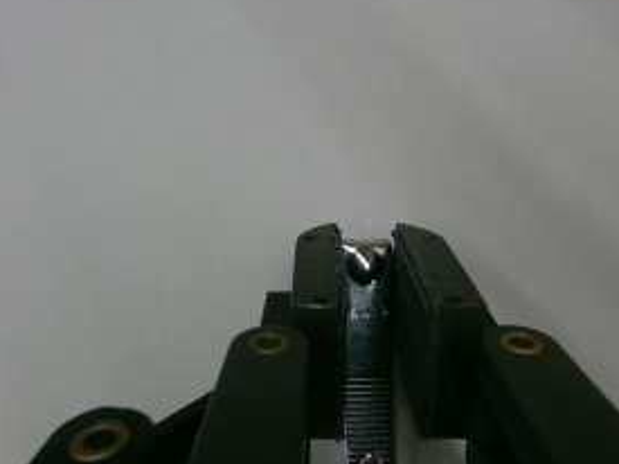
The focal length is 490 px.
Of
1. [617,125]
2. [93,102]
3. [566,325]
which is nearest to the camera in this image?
[566,325]

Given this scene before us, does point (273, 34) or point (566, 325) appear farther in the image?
point (273, 34)

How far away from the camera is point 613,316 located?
0.104 meters

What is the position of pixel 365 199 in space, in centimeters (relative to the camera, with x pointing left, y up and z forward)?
(-1.4, 0.8, 12.3)

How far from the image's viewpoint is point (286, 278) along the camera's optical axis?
0.380ft

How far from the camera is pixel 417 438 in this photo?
0.269 feet

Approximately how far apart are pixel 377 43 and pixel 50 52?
4.06 inches

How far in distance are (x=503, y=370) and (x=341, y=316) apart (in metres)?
0.024

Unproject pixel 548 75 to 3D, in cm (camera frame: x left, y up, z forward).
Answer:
(-6.7, 4.4, 13.6)

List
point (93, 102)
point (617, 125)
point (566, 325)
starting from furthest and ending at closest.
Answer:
point (93, 102), point (617, 125), point (566, 325)

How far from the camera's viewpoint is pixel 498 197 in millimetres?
120

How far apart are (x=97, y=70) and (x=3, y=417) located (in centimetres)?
10.0

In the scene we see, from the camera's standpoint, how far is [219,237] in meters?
0.123

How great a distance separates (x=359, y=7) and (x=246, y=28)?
0.118 feet

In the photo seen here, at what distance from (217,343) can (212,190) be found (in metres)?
0.041

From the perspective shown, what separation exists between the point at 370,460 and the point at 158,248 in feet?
0.238

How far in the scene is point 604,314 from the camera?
0.105 metres

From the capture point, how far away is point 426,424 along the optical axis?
73 mm

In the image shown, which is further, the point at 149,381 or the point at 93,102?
the point at 93,102

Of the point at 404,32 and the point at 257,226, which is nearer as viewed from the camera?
the point at 257,226

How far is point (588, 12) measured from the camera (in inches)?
5.70

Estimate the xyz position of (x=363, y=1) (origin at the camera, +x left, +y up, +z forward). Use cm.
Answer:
(-1.7, 7.4, 15.5)

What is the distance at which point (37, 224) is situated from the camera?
5.10 inches
